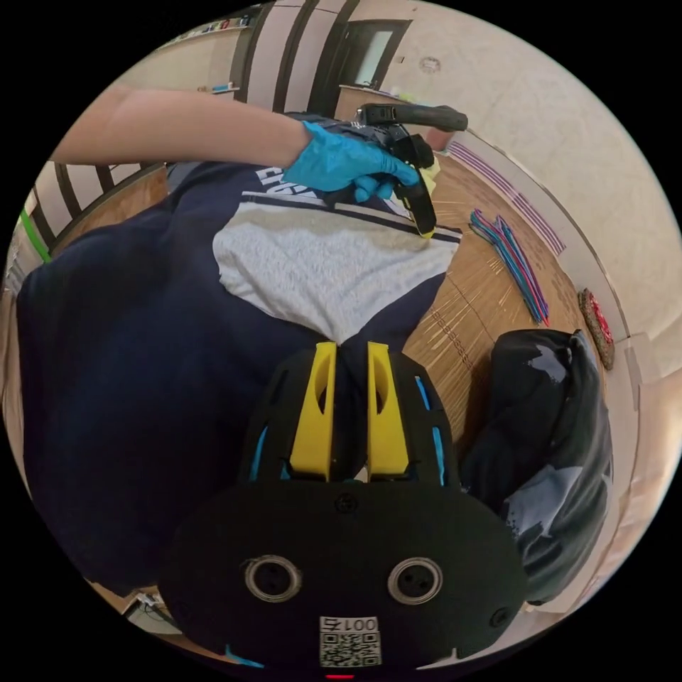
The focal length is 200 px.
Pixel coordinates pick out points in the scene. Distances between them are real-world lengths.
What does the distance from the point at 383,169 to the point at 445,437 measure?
238 millimetres

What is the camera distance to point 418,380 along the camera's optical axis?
8.9 centimetres

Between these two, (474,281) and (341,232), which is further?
(474,281)

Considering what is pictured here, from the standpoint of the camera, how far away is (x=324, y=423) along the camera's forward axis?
0.235 ft

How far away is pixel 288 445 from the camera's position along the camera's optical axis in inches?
2.51

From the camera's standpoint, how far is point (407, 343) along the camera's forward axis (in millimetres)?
219

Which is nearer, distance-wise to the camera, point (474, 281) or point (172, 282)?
point (172, 282)

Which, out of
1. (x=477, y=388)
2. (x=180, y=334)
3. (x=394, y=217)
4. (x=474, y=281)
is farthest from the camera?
(x=474, y=281)

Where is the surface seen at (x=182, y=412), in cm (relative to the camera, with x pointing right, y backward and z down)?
(-12.8, -12.4, 5.2)

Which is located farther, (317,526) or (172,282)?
(172,282)

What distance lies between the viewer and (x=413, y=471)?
5.6 centimetres

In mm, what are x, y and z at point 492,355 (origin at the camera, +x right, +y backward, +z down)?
(192, -213, 11)

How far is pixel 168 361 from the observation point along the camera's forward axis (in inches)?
5.29

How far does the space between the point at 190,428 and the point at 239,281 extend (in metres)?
0.138

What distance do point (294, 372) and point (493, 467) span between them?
169mm

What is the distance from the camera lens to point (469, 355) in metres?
0.243

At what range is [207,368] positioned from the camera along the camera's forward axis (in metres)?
0.143

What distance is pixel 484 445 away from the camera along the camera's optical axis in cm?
13.9

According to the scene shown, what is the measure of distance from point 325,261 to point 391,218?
0.509 feet

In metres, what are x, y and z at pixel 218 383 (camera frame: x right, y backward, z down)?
(-0.100, -0.142, 0.030)

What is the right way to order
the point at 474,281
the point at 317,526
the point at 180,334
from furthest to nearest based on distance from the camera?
the point at 474,281
the point at 180,334
the point at 317,526

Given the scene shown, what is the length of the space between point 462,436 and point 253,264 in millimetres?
298

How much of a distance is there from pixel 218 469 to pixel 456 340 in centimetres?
29.6
